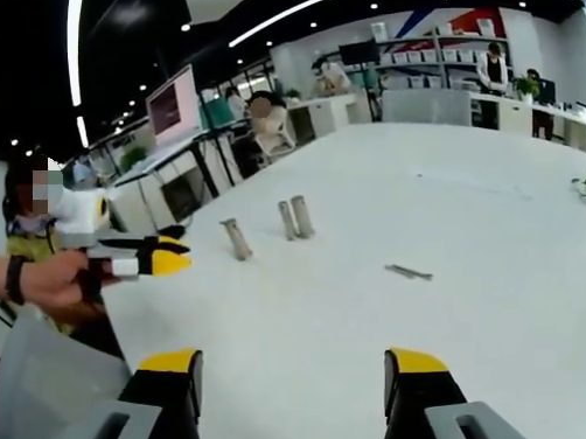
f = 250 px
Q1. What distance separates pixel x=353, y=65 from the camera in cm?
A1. 400.8 cm or so.

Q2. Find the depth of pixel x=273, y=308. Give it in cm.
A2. It's 27.0 cm away.

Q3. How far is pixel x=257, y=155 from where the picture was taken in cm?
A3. It's 247.4 cm away.

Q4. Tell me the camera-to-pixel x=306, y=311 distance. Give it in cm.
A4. Close to 25.6 cm.

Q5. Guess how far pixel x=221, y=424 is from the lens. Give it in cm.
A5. Depth: 15.5 cm.

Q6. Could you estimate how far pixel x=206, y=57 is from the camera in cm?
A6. Its depth is about 171.5 cm.

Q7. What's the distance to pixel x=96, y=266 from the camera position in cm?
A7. It's roughly 22.0 cm from the lens.

